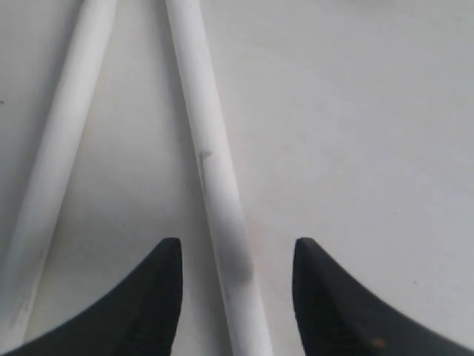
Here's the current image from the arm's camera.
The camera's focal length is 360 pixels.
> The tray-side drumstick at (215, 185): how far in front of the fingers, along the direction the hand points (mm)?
38 millimeters.
